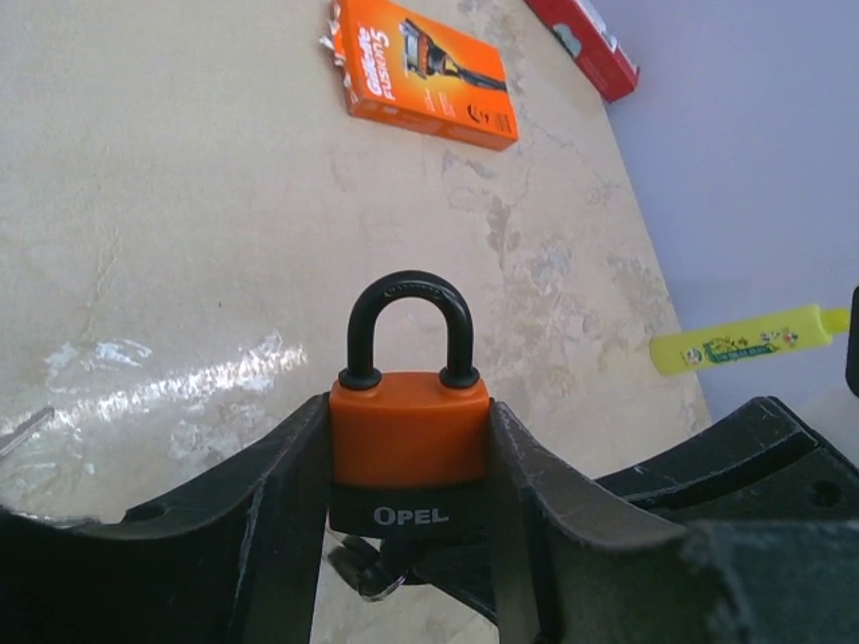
Query: Looking at the frame, which way is the orange padlock from the black shackle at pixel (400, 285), up or down?
A) down
B) up
Result: A)
Query: With fingers that open to 3 centimeters, is the orange padlock too wide for the gripper to close around it?
A) Yes
B) No
Result: A)
